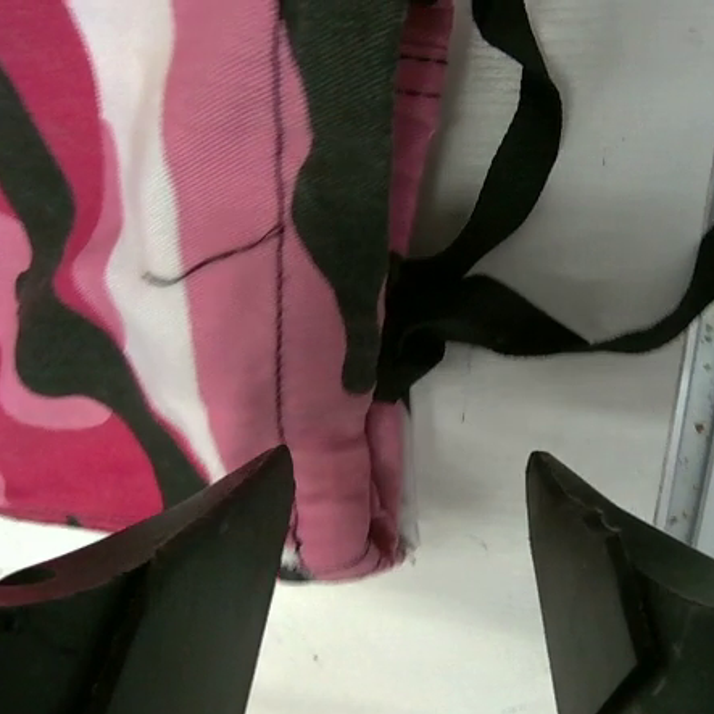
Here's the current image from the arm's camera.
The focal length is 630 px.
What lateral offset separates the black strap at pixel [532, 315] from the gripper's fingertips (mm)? right: 30 millimetres
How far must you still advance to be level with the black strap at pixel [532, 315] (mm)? around 32 millimetres
